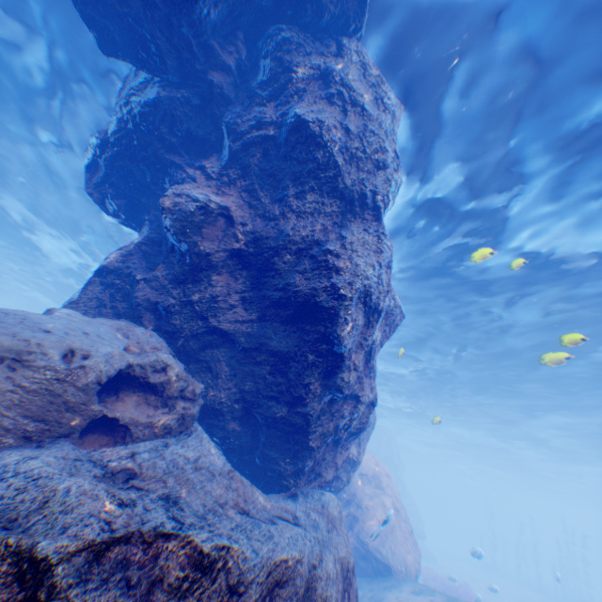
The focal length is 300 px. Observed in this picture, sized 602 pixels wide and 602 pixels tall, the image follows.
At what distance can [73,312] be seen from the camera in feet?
16.7

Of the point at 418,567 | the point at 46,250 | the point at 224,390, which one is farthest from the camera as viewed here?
the point at 46,250

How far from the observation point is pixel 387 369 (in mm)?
23781

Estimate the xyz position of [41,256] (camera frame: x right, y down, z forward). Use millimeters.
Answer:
(-19586, -3377, 22750)

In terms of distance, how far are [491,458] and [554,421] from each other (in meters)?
22.3

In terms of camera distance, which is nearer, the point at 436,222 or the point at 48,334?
the point at 48,334

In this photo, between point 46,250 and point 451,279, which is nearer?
point 451,279

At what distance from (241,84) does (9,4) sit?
798cm

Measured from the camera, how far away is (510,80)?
6.89 m

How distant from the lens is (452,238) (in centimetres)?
1114

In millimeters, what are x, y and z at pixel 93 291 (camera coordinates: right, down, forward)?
(-4425, -211, 6422)

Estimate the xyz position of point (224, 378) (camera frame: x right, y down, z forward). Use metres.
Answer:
(-1.60, 1.62, 6.29)

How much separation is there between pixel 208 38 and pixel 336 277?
504cm

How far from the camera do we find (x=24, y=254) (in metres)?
23.3

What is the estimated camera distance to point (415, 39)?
6.72 m

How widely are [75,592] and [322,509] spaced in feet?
14.4

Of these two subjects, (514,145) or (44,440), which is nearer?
(44,440)

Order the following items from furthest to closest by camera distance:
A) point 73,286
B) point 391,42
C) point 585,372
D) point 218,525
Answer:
point 73,286
point 585,372
point 391,42
point 218,525

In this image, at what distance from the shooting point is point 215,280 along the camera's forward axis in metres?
5.98

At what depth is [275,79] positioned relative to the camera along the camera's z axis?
19.7 ft

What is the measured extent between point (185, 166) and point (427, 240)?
8.95 metres

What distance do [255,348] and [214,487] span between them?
8.38 ft

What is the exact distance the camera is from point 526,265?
11320mm
